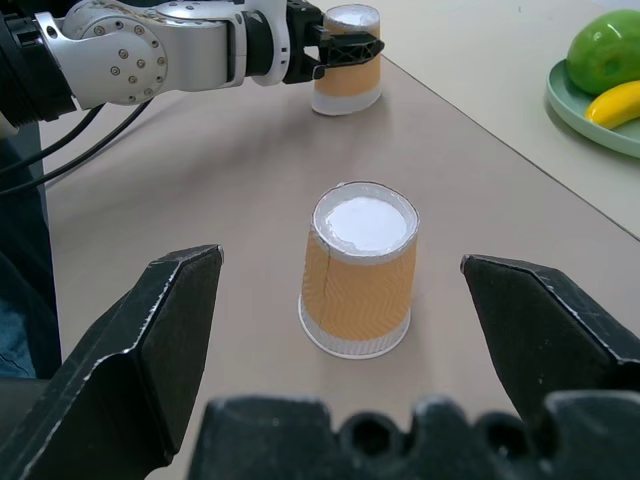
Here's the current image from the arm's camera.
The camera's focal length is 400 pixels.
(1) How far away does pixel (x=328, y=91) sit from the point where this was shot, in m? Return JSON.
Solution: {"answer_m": 0.385}
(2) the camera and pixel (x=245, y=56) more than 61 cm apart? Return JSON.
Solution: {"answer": false}
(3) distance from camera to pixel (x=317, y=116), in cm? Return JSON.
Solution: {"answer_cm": 40.0}
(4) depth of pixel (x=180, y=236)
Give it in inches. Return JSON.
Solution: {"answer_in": 11.4}
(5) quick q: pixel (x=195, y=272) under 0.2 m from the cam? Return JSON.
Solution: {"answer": true}
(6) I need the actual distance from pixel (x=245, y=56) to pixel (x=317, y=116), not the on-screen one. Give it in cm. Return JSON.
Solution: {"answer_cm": 11.5}
